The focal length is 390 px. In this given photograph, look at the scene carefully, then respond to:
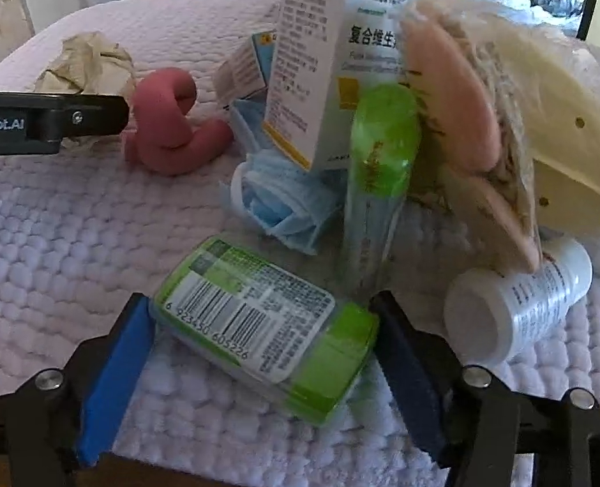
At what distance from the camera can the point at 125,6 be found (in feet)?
1.08

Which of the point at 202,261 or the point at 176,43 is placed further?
the point at 176,43

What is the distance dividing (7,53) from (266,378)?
0.89 m

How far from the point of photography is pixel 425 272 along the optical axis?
13.4 centimetres

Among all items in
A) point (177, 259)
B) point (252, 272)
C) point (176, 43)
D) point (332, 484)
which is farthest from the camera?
point (176, 43)

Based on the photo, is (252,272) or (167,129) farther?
(167,129)

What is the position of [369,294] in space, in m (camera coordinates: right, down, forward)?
(0.023, 0.017, 0.128)

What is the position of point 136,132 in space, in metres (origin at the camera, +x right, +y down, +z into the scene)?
(-0.067, -0.045, 0.148)

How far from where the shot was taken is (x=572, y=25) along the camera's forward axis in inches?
53.24

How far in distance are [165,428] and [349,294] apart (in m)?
0.07

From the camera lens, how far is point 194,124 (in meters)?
0.18

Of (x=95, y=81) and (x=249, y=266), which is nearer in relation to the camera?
(x=249, y=266)

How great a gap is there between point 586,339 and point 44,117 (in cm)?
20.5

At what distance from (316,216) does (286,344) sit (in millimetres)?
45

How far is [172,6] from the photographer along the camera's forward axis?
12.45 inches

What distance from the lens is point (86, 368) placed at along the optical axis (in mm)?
79

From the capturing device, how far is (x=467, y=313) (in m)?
0.11

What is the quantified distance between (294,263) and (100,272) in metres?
0.07

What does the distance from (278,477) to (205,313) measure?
0.165 feet

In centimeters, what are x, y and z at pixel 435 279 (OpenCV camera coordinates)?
(4.7, 1.3, 13.2)

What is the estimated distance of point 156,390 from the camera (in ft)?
0.35

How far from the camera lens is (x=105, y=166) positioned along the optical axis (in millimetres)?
166

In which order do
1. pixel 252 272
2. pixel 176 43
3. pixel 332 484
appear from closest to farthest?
pixel 332 484 < pixel 252 272 < pixel 176 43
